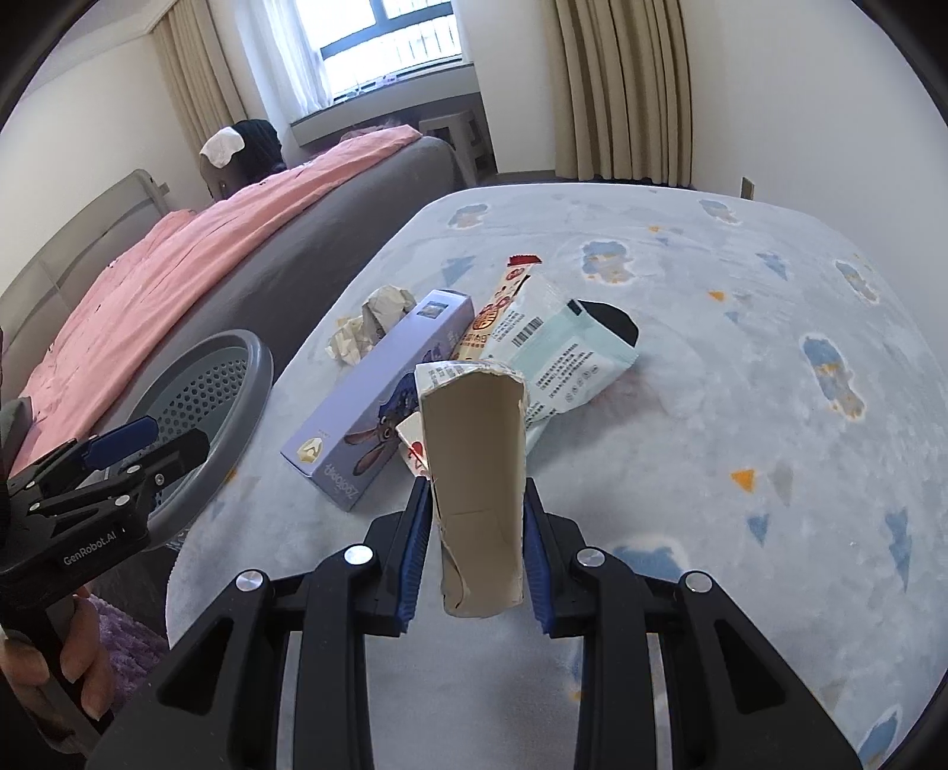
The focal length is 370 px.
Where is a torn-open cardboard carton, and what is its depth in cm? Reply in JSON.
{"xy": [472, 402], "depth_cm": 8.7}
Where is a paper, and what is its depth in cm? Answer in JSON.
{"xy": [386, 305], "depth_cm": 22.6}
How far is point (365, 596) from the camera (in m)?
0.07
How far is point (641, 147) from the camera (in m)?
1.33
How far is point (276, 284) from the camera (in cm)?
50.4
